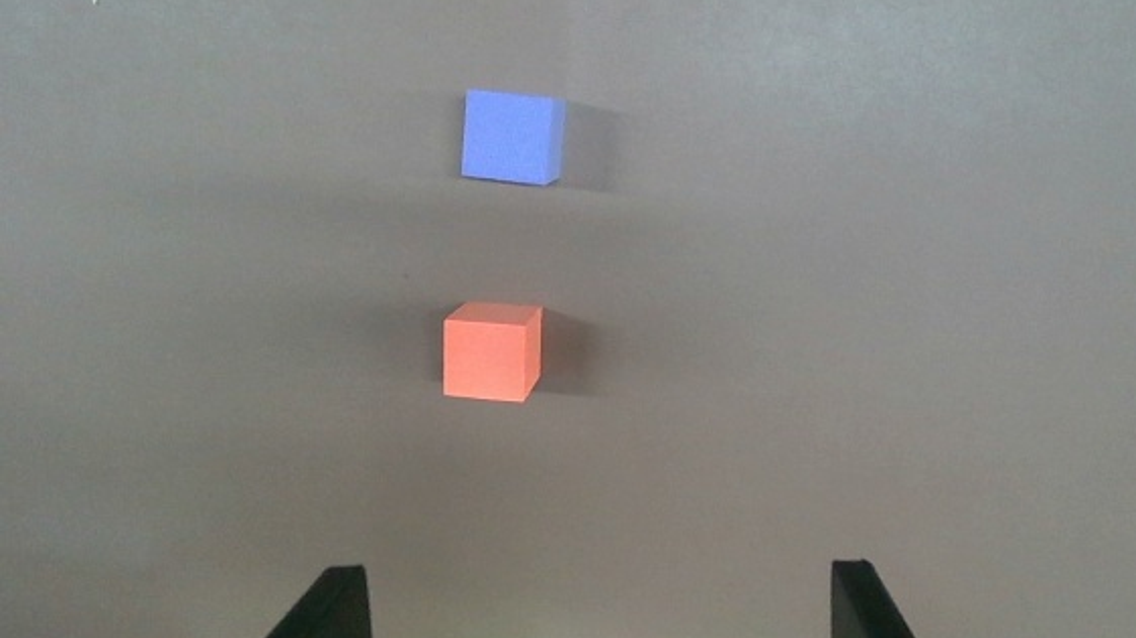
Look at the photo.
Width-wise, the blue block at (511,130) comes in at 6.8 cm.
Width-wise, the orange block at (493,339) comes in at 7.3 cm.
